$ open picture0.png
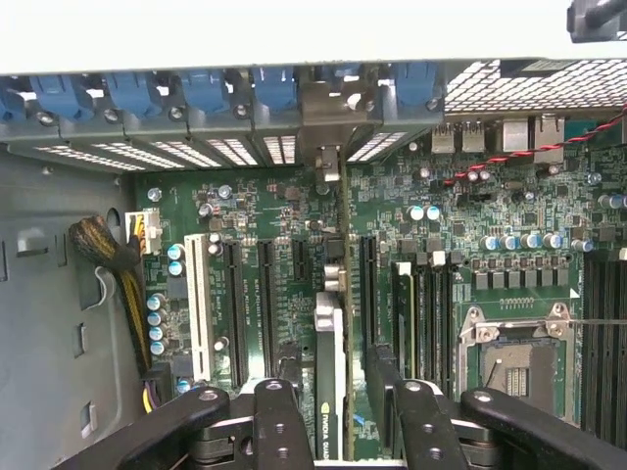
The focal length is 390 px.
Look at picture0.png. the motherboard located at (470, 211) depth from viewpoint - 23.7 cm
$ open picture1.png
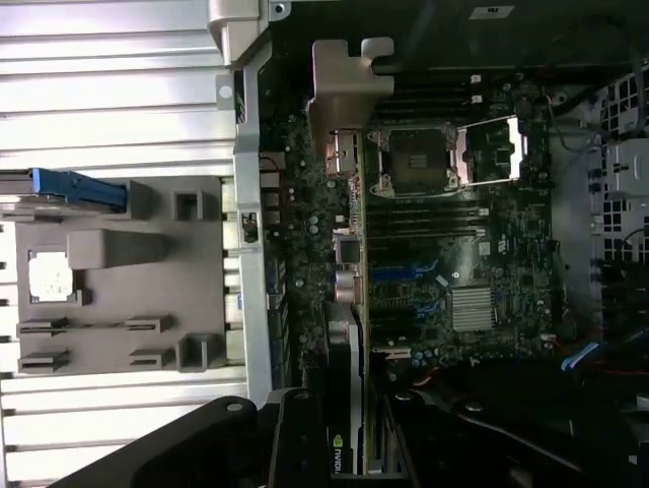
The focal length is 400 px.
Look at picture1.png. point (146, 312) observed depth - 42.6 cm
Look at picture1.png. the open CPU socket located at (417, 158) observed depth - 41.5 cm
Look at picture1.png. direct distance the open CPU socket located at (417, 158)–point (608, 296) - 22.5 cm
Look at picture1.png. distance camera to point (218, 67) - 42.5 cm
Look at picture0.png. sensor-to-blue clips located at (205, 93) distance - 10.8 cm
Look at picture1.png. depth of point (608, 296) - 37.7 cm
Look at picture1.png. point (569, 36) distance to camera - 34.8 cm
